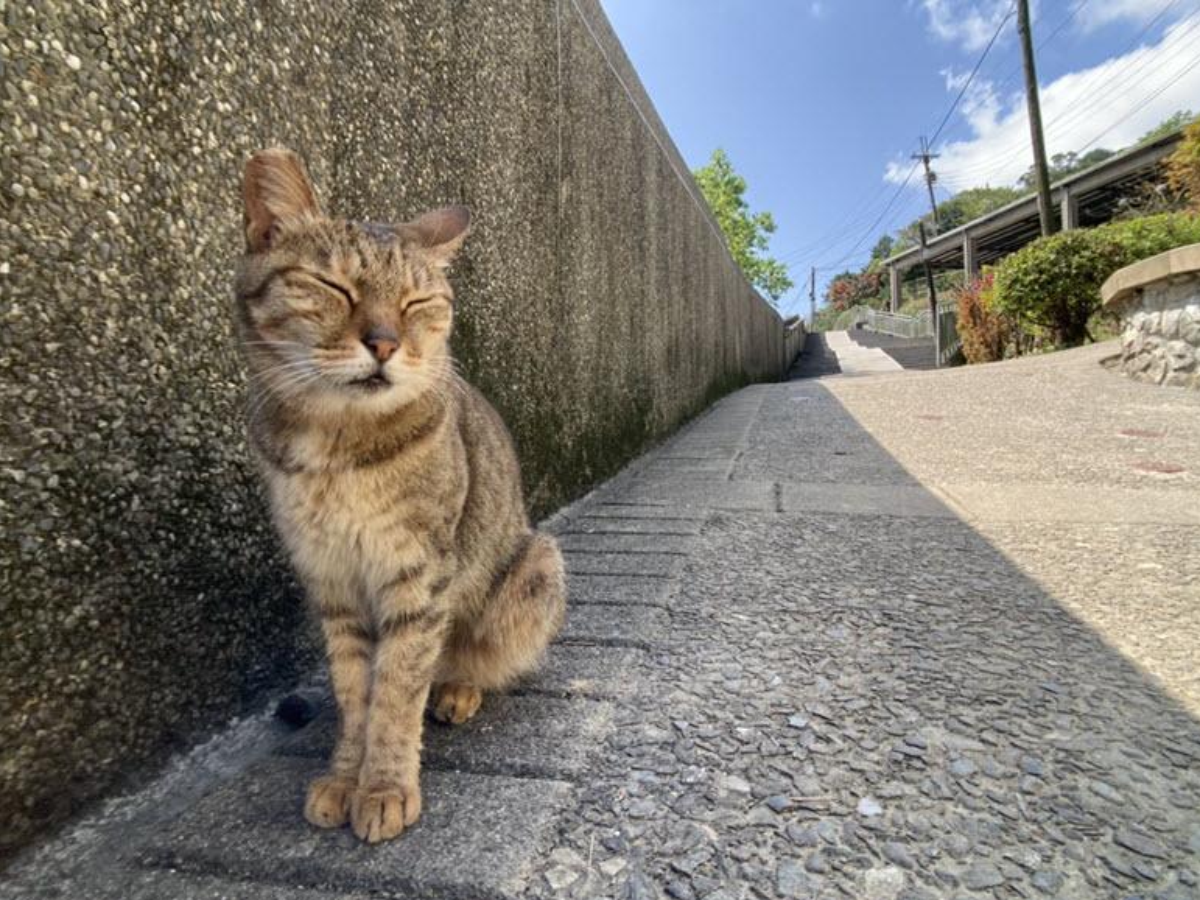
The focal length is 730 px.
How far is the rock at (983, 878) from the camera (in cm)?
33.6
